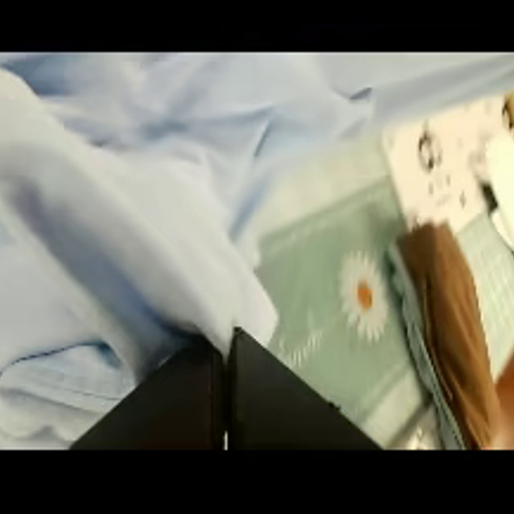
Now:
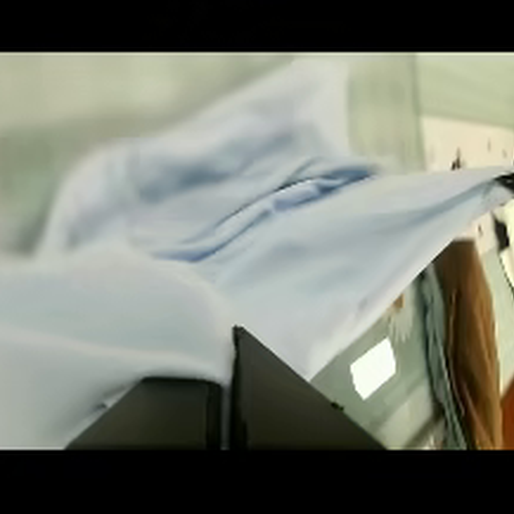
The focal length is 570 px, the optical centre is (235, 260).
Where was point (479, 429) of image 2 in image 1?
[471, 411]
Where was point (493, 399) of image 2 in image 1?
[483, 379]
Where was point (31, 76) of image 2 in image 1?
out of view
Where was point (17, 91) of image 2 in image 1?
out of view
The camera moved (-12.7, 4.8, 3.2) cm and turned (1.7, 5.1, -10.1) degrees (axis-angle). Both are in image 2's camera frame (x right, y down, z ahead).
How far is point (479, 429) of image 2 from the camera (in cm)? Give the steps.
Match in image 1: (471, 411)
Lens distortion: small
Corrected for the turn = (471, 411) rotated by (-1.7, -5.1, 10.1) degrees = (385, 458)
Parallax in x = 385 - 479 = -94 px
Pixels from centre = 385 - 235 = 150 px
Depth = (focal length * move right - pixels from centre * move ahead) / parallax = (570 * (-12.7) - 150 * 3.2) / (-94) = (-7239 - 480) / (-94) = -7719 / (-94) = 82.1 cm
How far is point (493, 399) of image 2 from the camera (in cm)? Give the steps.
Match in image 1: (483, 379)
Lens distortion: small
Corrected for the turn = (483, 379) rotated by (-1.7, -5.1, 10.1) degrees = (401, 429)
Parallax in x = 401 - 493 = -92 px
Pixels from centre = 401 - 235 = 166 px
Depth = (focal length * move right - pixels from centre * move ahead) / parallax = (570 * (-12.7) - 166 * 3.2) / (-92) = (-7239 - 531.2) / (-92) = -7770.2 / (-92) = 84.5 cm
